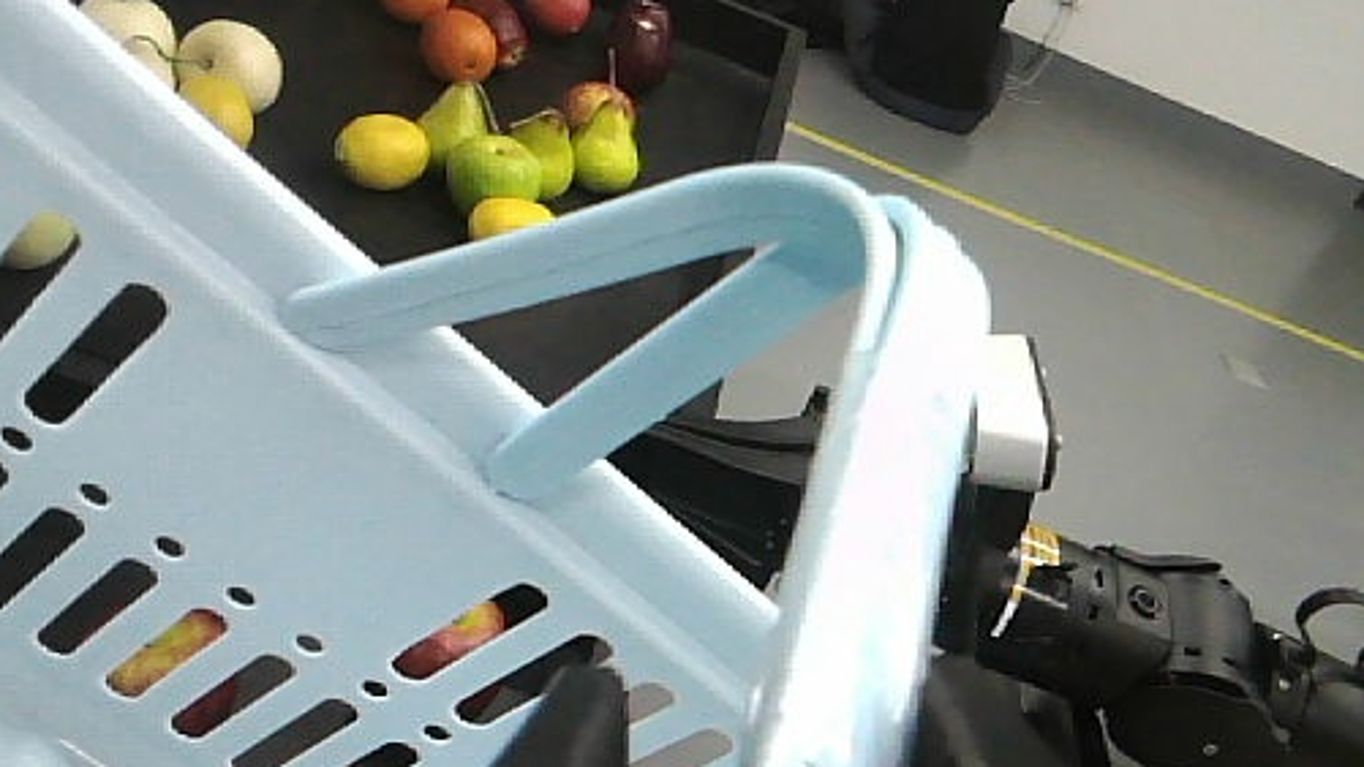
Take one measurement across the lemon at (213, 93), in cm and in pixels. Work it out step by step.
True size ≈ 6.6 cm
Edges: (191, 74), (251, 126)
Size in pixels = sqrt((251 - 191)^2 + (126 - 74)^2) = 79 px
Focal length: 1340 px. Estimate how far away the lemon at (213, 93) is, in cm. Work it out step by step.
Depth = focal length * true size / size in pixels = 1340 * 6.6 / 79 = 111.9 cm
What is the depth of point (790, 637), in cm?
11.4
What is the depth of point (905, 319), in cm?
14.1
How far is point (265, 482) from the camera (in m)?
0.241
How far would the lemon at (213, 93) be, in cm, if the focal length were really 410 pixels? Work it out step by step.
Depth = focal length * true size / size in pixels = 410 * 6.6 / 79 = 34.3 cm
